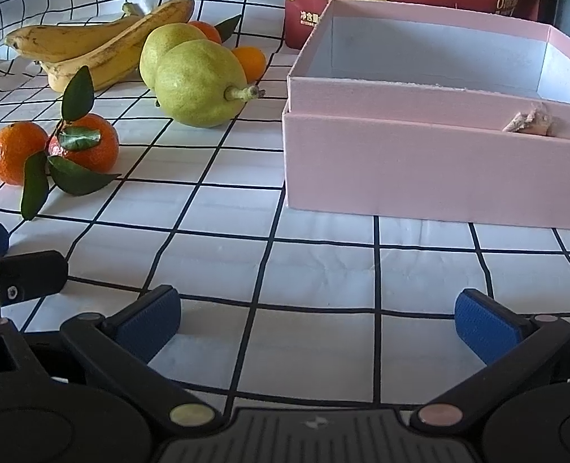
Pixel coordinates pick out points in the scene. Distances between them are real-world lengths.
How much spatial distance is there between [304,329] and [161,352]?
0.054 metres

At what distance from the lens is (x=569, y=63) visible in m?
0.247

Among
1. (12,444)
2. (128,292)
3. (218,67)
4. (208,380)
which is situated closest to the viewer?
(12,444)

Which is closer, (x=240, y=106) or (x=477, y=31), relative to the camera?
(x=240, y=106)

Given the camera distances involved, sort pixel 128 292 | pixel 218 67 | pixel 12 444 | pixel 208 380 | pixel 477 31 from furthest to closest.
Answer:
pixel 477 31, pixel 218 67, pixel 128 292, pixel 208 380, pixel 12 444

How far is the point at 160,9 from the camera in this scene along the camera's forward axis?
0.351 meters

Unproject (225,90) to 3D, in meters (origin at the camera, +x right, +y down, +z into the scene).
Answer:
(-0.037, -0.085, 0.245)

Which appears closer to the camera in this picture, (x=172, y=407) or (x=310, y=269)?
(x=172, y=407)

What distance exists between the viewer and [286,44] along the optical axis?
1.368ft

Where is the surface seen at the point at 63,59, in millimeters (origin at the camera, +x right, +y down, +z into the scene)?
(-211, -154, 333)

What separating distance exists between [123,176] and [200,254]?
3.46 inches

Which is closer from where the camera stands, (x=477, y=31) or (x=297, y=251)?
(x=297, y=251)

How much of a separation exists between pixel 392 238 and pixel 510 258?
0.187ft

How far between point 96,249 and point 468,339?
0.541 ft

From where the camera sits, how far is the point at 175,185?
0.229 metres

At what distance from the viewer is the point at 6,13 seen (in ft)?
1.460

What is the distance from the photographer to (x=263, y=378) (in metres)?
0.139

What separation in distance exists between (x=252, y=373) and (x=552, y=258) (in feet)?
0.472

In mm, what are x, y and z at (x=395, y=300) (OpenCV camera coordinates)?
(43, 28, 161)

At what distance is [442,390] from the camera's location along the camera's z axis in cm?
13.0

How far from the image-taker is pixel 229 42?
414 mm

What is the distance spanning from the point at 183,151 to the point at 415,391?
7.63 inches

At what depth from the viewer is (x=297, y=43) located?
40.5 centimetres
